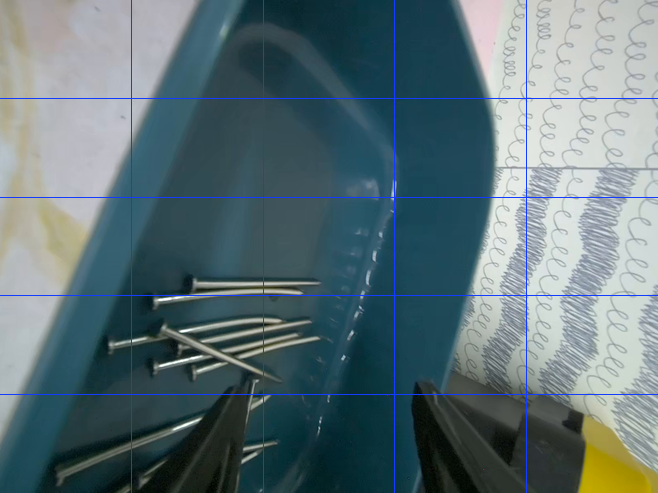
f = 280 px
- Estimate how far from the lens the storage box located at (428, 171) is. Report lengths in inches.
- approx. 6.8 inches
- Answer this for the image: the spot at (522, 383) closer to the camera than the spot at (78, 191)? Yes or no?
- no
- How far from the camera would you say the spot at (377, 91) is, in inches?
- approx. 5.6 inches
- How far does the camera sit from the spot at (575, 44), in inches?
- approx. 11.6 inches
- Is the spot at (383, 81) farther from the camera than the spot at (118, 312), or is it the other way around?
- the spot at (383, 81)
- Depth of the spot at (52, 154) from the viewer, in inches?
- approx. 3.2 inches
